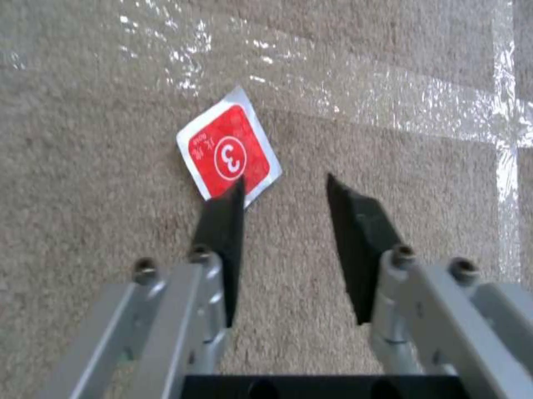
Q1. How much jaw opening does the red card @ [229, 152] require?
A1. 5.7 cm.

